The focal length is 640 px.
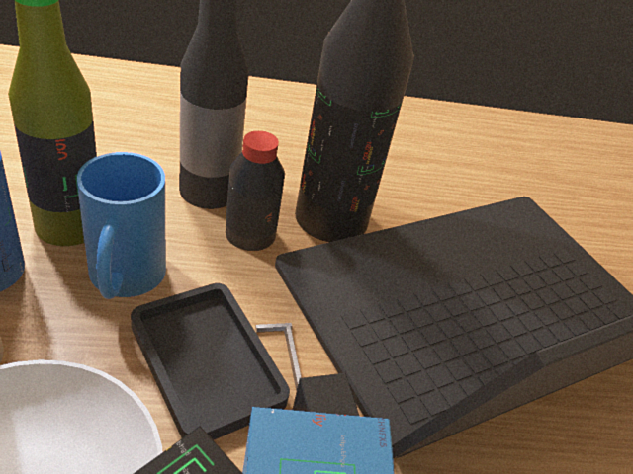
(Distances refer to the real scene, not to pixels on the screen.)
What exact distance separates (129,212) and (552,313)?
380 mm

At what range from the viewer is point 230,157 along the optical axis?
0.605m

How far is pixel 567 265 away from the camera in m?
0.637

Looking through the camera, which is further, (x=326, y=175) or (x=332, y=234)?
(x=332, y=234)

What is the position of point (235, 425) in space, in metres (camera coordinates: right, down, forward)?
(-0.058, 0.135, 0.459)

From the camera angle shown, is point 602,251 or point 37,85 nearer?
point 37,85

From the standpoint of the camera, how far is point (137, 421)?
0.428 m

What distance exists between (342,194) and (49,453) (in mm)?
316

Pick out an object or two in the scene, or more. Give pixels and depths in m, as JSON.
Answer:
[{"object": "laptop", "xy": [460, 316], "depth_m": 0.565}, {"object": "hex key", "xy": [290, 346], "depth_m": 0.521}, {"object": "mug", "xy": [124, 222], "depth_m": 0.484}, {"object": "bottle", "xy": [254, 193], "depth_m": 0.556}]

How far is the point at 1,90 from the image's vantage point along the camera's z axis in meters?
0.733

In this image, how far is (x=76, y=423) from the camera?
1.445 ft

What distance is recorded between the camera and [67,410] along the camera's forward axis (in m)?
0.443

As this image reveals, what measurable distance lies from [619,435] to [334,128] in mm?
339

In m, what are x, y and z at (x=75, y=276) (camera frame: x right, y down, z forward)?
(-0.206, 0.033, 0.549)

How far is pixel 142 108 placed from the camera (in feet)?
2.461

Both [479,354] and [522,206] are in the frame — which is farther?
[522,206]

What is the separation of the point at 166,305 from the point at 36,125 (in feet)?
0.561

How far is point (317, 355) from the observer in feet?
1.726
